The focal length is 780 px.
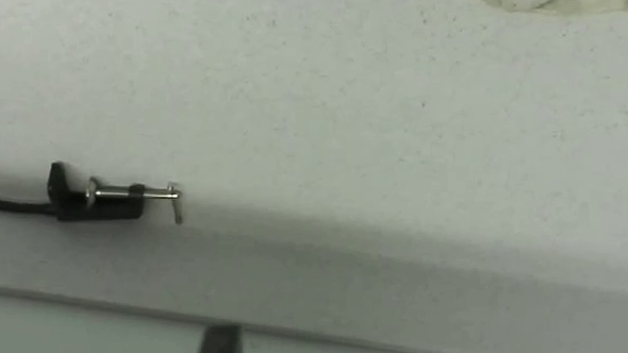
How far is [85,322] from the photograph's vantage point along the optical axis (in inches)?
27.51

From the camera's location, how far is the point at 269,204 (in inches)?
29.09

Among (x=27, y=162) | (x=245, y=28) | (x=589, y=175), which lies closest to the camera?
(x=245, y=28)

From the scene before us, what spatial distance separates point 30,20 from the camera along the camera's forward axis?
61.0 centimetres

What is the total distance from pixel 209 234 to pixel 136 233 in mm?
71

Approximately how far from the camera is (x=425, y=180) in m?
0.69

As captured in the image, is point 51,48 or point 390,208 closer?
point 51,48

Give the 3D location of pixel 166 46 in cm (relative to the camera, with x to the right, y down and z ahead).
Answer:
(-11.5, -10.1, 61.9)

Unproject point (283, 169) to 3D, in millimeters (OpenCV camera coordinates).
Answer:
(-28, -6, 703)

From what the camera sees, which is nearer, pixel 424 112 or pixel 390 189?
pixel 424 112

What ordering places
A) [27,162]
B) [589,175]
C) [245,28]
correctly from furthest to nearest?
1. [27,162]
2. [589,175]
3. [245,28]

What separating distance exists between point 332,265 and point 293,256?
0.04 meters

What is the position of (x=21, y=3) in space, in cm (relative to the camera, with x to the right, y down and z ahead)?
(-22.0, -12.9, 59.9)

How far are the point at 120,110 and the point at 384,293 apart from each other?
0.970 ft

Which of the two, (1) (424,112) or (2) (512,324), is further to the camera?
(2) (512,324)

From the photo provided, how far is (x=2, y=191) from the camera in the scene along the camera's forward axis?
76.0 centimetres

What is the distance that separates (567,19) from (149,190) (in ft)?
1.30

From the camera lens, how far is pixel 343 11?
580 millimetres

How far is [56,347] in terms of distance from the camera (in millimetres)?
680

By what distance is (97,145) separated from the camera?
704 millimetres

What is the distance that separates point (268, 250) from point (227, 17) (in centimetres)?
25.5

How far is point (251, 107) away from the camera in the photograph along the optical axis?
2.154 feet

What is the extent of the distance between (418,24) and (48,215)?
0.41 metres
